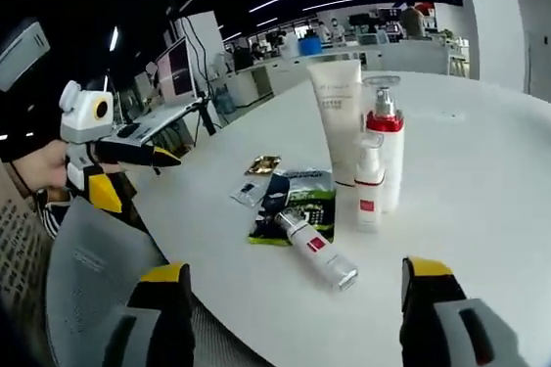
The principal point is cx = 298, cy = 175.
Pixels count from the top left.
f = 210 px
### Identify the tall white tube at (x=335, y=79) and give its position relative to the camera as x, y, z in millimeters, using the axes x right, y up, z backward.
[40, 95, -195]

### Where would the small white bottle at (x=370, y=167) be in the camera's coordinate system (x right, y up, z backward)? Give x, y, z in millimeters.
[68, 4, -179]

